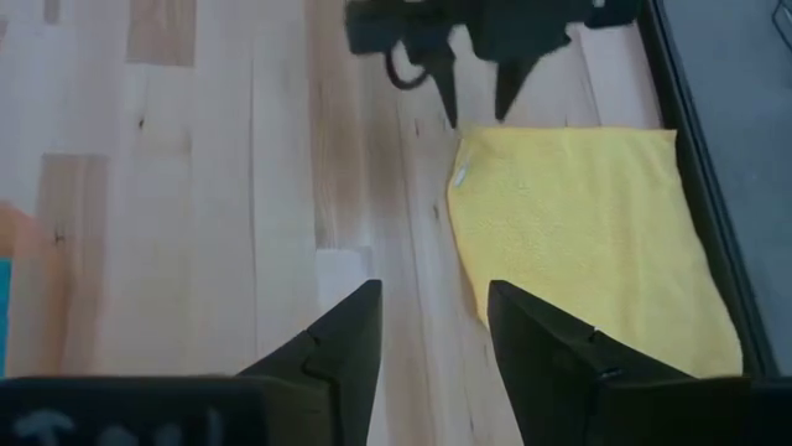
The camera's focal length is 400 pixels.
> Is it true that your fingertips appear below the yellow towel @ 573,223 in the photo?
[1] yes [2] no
1
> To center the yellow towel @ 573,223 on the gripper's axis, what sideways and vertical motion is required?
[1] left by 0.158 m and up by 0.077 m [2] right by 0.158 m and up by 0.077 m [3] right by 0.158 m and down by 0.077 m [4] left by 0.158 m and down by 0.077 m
3
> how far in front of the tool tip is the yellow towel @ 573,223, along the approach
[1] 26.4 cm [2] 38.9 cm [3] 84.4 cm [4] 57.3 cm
1
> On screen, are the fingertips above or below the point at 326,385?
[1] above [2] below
1
